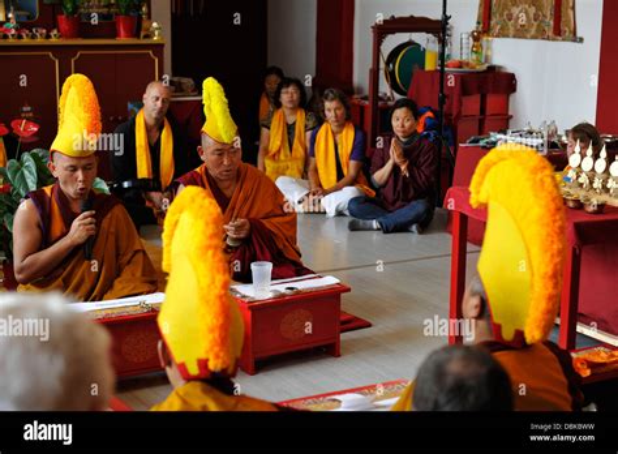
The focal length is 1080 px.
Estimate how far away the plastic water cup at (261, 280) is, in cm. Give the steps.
Edge pixels: (261, 261), (261, 299)
Physical size ≈ 18.4 cm
Apparent size = 299 - 261 = 38 px
Depth = focal length × physical size / apparent size = 1080 × 18.4 / 38 = 522.9 cm
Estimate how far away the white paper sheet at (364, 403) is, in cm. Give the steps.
Edge pixels: (331, 398), (397, 398)
Physical size ≈ 20.1 cm
Apparent size = 397 - 331 = 66 px
Depth = focal length × physical size / apparent size = 1080 × 20.1 / 66 = 328.9 cm
